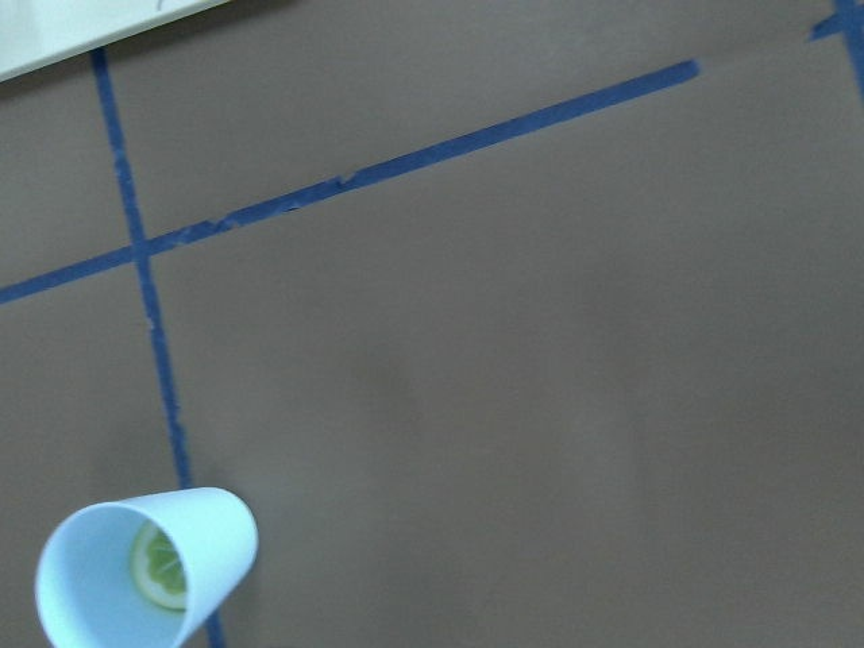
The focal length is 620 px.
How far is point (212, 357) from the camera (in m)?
0.36
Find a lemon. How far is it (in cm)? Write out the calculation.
Position in the image: (154, 560)
Opposite edges: (138, 532), (176, 609)
Apparent size = √((176 − 138)² + (609 − 532)²) = 86 px
Physical size ≈ 4.5 cm
Depth = focal length × physical size ÷ apparent size = 620 × 4.5 ÷ 86 = 32.4 cm
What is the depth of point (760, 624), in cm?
29.9
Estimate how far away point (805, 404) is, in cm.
29.9
